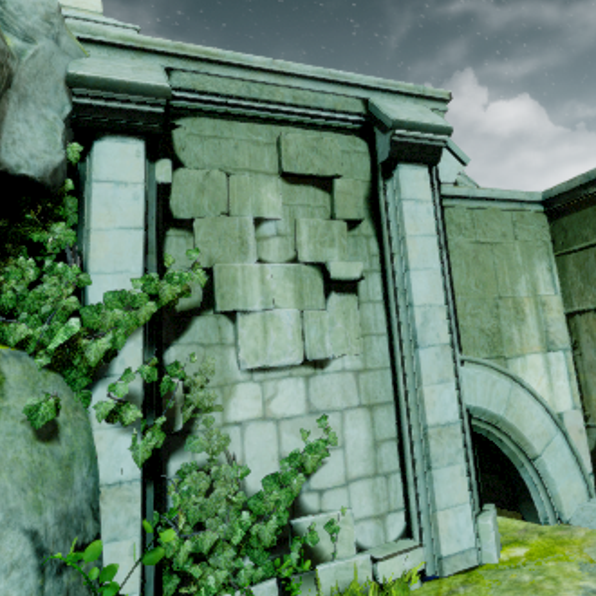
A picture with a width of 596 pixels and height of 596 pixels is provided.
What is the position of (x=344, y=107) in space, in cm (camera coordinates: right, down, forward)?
(61, -251, 732)

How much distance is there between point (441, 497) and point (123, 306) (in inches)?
158

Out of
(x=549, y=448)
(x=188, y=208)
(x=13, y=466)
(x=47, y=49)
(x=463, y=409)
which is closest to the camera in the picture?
(x=13, y=466)

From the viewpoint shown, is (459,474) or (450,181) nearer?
(459,474)

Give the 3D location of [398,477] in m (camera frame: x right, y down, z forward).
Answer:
(1.23, 2.06, 7.08)

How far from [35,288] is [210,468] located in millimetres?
2439

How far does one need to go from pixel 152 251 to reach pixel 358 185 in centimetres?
263

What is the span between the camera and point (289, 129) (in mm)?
7245

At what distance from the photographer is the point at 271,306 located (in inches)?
264

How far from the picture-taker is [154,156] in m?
6.39

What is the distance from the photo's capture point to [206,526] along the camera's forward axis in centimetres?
621

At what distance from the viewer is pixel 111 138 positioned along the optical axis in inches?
241

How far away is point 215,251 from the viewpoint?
667 centimetres

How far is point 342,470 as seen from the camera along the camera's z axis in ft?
22.5

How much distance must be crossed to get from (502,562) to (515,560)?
151mm

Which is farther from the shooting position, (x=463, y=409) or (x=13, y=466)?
(x=463, y=409)

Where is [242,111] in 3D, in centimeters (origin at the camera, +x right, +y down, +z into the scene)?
(-64, -229, 701)

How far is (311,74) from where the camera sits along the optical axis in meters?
7.10

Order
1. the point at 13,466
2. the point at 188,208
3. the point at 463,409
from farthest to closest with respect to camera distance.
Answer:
the point at 463,409 > the point at 188,208 > the point at 13,466

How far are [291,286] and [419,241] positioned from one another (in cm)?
172

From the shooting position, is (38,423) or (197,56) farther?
(197,56)

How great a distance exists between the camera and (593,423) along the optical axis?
8.32 m

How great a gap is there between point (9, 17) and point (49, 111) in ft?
2.77
